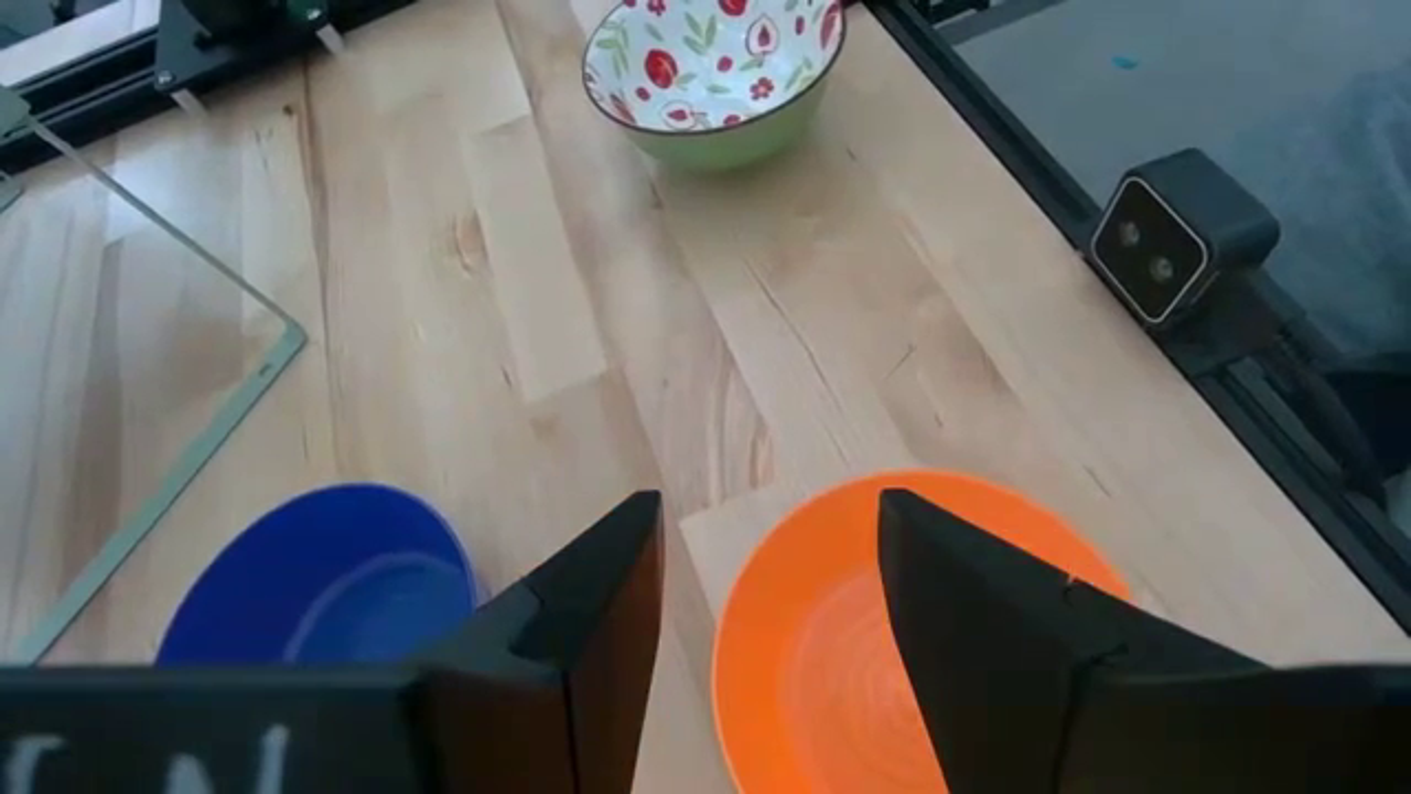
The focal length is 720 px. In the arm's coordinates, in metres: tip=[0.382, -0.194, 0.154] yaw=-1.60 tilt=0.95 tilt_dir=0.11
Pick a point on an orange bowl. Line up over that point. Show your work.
Orange bowl: at (821, 726)
Where the gripper would land: (834, 707)
Offset right in the image ≈ -0.005 m
Offset up in the image ≈ -0.006 m
Image right, in the arm's axes = (cos(yaw), sin(yaw)) = (cos(-1.60), sin(-1.60)) = (-0.029, -1.000)
Image up, in the arm's axes = (-sin(yaw), cos(yaw)) = (1.000, -0.029)
Move = offset right · image right + offset up · image up = -0.005 · (-0.029, -1.000) + (-0.006) · (1.000, -0.029) = (-0.006, 0.005) m
Target = tip + move = (0.382, -0.194) + (-0.006, 0.005) = (0.376, -0.189) m
Length of the move = √((-0.006)² + 0.005²) = 0.008 m
Lined up already (within 0.02 m)? 0.008 < 0.02, so yes
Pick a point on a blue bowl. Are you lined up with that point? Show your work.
Blue bowl: at (340, 583)
Where the gripper would land: (834, 707)
Offset right in the image ≈ -0.191 m
Offset up in the image ≈ 0.052 m
Image right, in the arm's axes = (cos(yaw), sin(yaw)) = (cos(-1.60), sin(-1.60)) = (-0.029, -1.000)
Image up, in the arm's axes = (-sin(yaw), cos(yaw)) = (1.000, -0.029)
Move = offset right · image right + offset up · image up = -0.191 · (-0.029, -1.000) + 0.052 · (1.000, -0.029) = (0.058, 0.189) m
Target = tip + move = (0.382, -0.194) + (0.058, 0.189) = (0.440, -0.005) m
Length of the move = √(0.058² + 0.189²) = 0.198 m
Lined up (within 0.02 m)? 0.198 ≥ 0.02, so no
